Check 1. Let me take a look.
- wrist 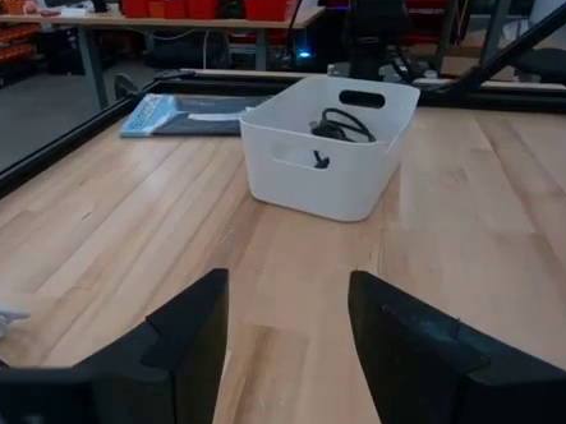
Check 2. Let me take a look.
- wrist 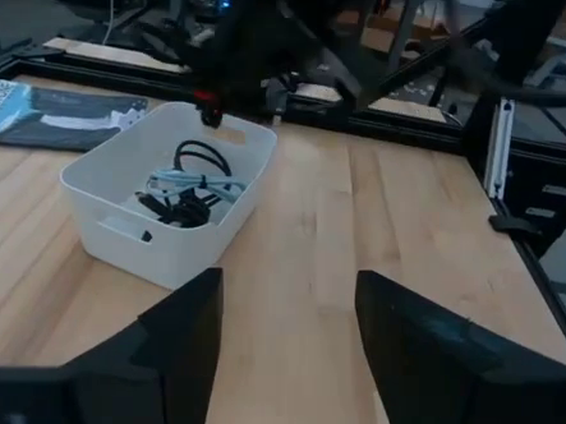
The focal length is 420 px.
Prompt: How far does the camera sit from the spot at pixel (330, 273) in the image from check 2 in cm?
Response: 42

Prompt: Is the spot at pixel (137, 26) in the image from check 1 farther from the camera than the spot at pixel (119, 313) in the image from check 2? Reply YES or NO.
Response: YES

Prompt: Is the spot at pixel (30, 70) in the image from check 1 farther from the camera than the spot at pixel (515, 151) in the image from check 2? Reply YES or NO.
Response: YES

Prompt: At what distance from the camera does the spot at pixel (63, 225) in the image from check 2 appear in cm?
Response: 40

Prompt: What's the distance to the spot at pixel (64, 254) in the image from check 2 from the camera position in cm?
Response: 37

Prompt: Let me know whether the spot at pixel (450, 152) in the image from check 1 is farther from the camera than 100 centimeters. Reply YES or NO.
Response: NO

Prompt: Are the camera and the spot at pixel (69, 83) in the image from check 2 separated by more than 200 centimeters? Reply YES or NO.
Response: NO

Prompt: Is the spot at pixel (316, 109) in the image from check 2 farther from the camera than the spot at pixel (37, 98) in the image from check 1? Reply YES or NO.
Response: NO

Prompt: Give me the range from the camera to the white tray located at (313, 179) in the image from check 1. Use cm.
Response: 38

